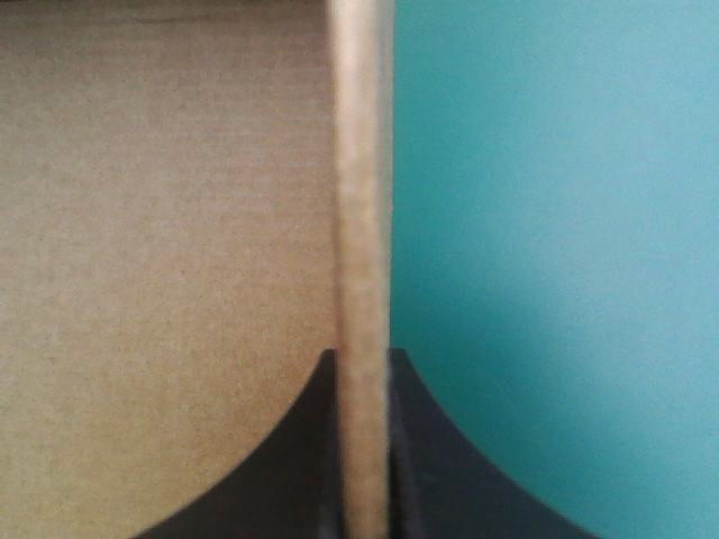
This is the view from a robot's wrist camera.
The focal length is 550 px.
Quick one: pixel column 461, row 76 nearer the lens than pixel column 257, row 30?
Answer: No.
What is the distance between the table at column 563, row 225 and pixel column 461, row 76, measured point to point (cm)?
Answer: Roughly 12 cm in a straight line.
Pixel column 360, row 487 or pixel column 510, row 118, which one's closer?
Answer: Pixel column 360, row 487 is nearer.
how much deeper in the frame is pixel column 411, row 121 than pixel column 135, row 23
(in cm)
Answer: Approximately 21 cm.
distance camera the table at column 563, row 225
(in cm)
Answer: Maybe 30 cm.
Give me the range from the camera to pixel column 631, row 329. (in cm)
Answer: 28 cm or so.
